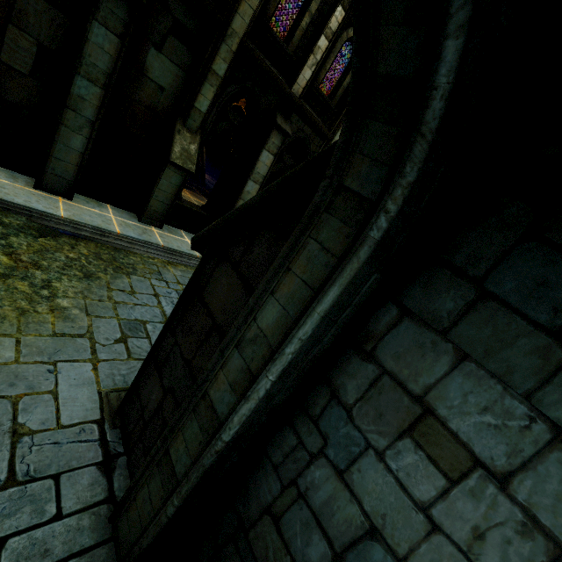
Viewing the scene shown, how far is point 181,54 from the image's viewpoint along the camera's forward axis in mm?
7004

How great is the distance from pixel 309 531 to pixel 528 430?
137 cm

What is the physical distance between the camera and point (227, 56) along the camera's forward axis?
288 inches

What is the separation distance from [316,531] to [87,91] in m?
8.39

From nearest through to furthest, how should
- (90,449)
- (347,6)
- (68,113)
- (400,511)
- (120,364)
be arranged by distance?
(400,511) < (90,449) < (120,364) < (68,113) < (347,6)

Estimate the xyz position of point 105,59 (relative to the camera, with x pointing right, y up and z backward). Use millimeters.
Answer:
(-3753, 4750, -6020)

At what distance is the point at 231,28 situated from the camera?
7016 mm

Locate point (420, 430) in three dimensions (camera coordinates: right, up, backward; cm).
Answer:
(72, -78, -146)

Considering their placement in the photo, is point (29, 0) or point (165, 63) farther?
point (165, 63)

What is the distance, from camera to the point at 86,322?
439cm

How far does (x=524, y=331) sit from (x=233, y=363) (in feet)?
5.28

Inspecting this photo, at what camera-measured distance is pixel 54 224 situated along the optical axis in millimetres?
5957

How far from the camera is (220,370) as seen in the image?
200 cm

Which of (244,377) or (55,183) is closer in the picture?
(244,377)

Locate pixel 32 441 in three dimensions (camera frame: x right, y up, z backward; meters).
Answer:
(-2.47, -1.59, -2.79)

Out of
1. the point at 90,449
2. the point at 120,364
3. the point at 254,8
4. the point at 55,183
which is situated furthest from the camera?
the point at 254,8

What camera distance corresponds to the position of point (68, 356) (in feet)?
12.3

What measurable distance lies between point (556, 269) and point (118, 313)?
218 inches

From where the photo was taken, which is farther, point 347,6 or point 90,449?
point 347,6

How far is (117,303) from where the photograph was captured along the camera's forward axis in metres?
5.16

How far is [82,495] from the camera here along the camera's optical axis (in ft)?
8.73

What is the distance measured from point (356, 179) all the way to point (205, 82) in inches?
311

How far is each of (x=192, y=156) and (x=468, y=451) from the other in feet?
28.0
